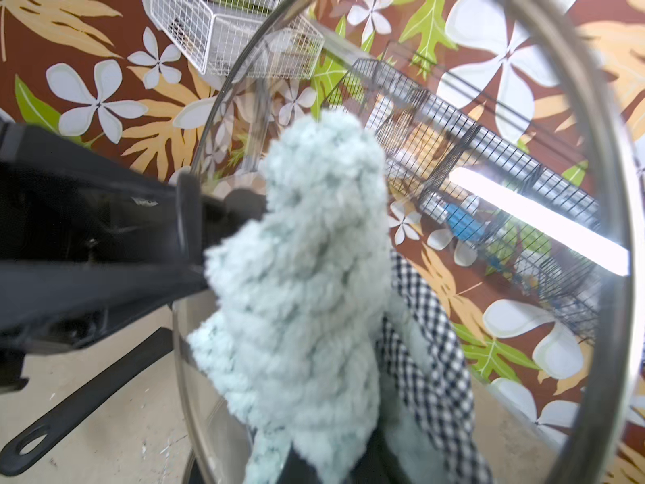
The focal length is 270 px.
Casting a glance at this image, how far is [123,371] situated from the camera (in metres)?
0.312

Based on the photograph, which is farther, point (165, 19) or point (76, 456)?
point (165, 19)

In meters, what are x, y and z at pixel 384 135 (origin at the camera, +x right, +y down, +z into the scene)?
(0.134, -0.214, 0.582)

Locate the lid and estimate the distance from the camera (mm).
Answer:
(532, 130), 435 mm

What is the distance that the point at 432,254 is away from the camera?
621 millimetres

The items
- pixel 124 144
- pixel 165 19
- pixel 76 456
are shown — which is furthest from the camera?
pixel 124 144

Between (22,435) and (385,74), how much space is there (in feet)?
2.169

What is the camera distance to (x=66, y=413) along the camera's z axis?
0.270 meters

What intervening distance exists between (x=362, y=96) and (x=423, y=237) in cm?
32.2

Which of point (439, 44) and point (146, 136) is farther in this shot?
point (146, 136)

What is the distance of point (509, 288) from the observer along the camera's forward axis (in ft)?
1.790

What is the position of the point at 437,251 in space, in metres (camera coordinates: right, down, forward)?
(0.263, 0.021, 0.611)

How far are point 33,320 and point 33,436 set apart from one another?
0.906ft

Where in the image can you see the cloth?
[311, 272]

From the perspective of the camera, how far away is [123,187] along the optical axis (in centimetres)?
11.8

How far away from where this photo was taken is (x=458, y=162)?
19.91 inches

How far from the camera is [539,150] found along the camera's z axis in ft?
1.440

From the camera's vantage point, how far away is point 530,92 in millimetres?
421

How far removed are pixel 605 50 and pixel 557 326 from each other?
1.419ft
